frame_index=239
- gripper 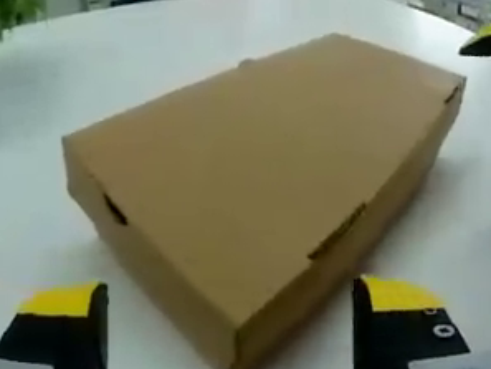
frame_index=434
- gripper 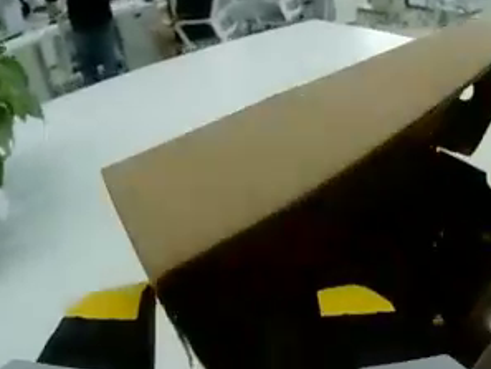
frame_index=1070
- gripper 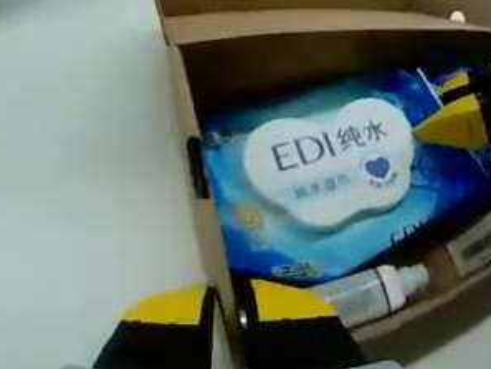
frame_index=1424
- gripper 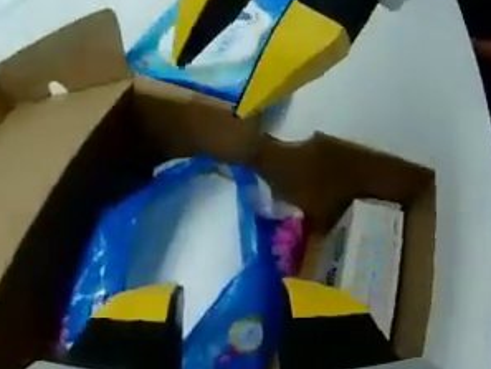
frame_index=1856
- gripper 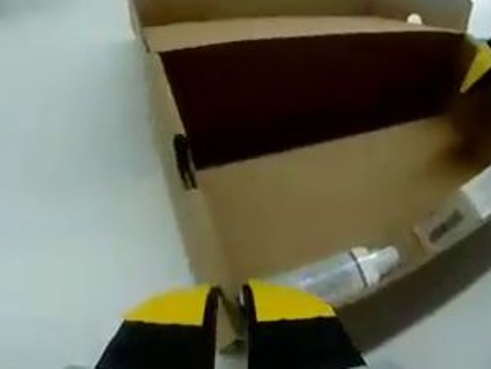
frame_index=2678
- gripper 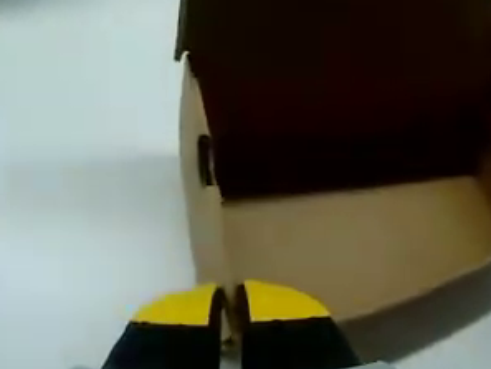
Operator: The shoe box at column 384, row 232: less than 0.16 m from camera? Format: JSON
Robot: {"result": false}
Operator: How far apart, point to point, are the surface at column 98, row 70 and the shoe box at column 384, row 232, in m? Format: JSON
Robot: {"result_m": 0.281}
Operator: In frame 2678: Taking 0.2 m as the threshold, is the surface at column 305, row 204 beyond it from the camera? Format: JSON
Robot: {"result": true}
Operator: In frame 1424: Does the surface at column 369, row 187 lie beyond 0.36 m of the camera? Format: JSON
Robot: {"result": false}
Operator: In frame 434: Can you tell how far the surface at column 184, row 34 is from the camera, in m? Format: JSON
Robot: {"result_m": 2.583}
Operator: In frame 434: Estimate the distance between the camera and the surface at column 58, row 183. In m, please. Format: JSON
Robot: {"result_m": 0.539}
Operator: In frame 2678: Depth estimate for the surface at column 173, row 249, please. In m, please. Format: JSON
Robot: {"result_m": 0.218}
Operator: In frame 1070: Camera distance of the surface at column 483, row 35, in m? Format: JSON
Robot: {"result_m": 0.217}
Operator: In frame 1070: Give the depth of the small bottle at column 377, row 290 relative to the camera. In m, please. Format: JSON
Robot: {"result_m": 0.171}
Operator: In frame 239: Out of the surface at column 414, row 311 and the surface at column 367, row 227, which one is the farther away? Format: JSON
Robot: {"result": "surface at column 367, row 227"}
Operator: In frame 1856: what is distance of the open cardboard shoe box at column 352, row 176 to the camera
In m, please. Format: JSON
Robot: {"result_m": 0.263}
